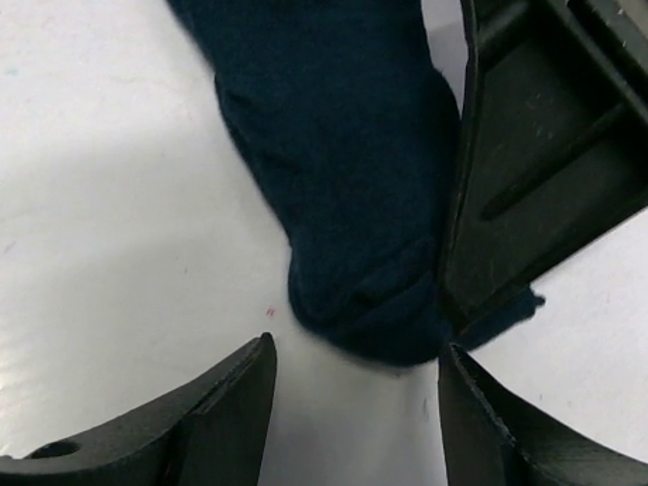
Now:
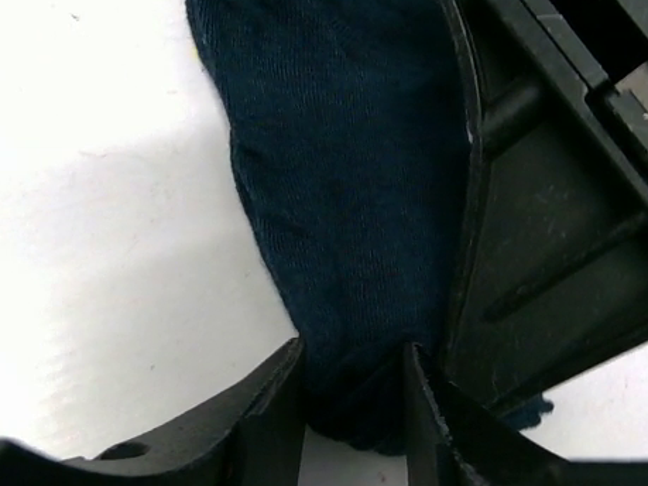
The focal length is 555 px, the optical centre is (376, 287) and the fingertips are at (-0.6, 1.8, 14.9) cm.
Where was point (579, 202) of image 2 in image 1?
[563, 106]
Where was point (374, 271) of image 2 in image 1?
[370, 196]
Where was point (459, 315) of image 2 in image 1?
[458, 216]
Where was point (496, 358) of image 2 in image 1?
[493, 252]
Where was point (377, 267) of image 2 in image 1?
[372, 192]
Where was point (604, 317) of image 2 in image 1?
[588, 207]
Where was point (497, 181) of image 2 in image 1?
[491, 91]
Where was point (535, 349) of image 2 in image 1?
[528, 241]
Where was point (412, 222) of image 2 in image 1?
[396, 148]
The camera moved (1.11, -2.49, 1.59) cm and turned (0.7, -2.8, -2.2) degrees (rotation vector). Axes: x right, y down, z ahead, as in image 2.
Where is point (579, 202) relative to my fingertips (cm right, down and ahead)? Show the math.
In image 1: (563, 106)
Lens distortion: small
Corrected for the turn = (563, 106) rotated by (-0.7, 2.8, 2.2) degrees = (600, 118)
Parallax in y = 118 − 202 = -84 px
Pixels from centre = 118 − 287 = -169 px
Depth = (focal length × move down − pixels from centre × move ahead) / parallax = (555 × (-2.49) − (-169) × 1.59) / (-84) = (-1381.95 − (-268.71)) / (-84) = -1113.24 / (-84) = 13.3 cm
Right of the camera = (x − centre x) × depth / focal length = (579 − 376) × 13.3 / 555 = 4.9 cm
Down from the camera = (y − centre y) × depth / focal length = (202 − 287) × 13.3 / 555 = -2.0 cm
From the fingertips = (right, down, depth) − fingertips = (4.9, -2.0, 13.3) − (-0.6, 1.8, 14.9) = (5.5, -3.8, -1.6) cm
Would closing now pinch that exact spot? no
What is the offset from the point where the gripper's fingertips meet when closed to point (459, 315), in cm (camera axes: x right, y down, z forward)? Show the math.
In image 1: (458, 216)
Lens distortion: small
Corrected for the turn = (458, 216) rotated by (-0.7, 2.8, 2.2) degrees = (488, 226)
Parallax in y = 226 − 315 = -89 px
Pixels from centre = 226 − 287 = -61 px
Depth = (focal length × move down − pixels from centre × move ahead) / parallax = (555 × (-2.49) − (-61) × 1.59) / (-89) = (-1381.95 − (-96.99)) / (-89) = -1284.96 / (-89) = 14.4 cm
Right of the camera = (x − centre x) × depth / focal length = (459 − 376) × 14.4 / 555 = 2.2 cm
Down from the camera = (y − centre y) × depth / focal length = (315 − 287) × 14.4 / 555 = 0.7 cm
From the fingertips = (right, down, depth) − fingertips = (2.2, 0.7, 14.4) − (-0.6, 1.8, 14.9) = (2.8, -1.1, -0.5) cm
Would closing now pinch that exact spot? maybe
